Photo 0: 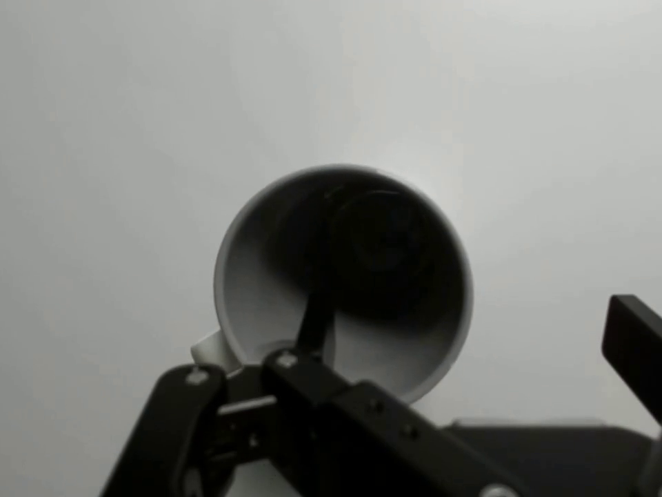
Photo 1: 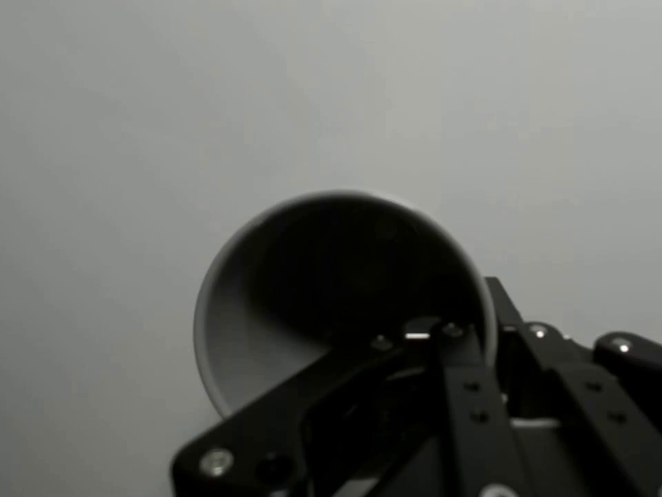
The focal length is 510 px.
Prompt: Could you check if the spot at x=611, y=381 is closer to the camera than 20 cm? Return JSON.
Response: {"answer": true}

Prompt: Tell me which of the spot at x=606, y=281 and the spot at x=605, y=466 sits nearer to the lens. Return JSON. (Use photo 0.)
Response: {"answer": "spot at x=605, y=466"}

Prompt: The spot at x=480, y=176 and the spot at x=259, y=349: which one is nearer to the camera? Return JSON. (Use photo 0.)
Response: {"answer": "spot at x=259, y=349"}

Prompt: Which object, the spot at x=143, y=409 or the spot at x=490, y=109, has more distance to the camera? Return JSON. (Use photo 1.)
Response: {"answer": "spot at x=143, y=409"}

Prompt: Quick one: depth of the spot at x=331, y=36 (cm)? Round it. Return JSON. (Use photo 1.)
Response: {"answer_cm": 29}

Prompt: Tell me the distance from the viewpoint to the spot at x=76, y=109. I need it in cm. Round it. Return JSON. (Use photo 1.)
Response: {"answer_cm": 32}

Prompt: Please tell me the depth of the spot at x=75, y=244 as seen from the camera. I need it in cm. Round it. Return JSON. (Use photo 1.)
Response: {"answer_cm": 35}

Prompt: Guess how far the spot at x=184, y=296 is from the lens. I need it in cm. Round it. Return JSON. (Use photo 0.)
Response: {"answer_cm": 31}

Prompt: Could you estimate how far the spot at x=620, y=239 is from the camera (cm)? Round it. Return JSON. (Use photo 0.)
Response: {"answer_cm": 26}

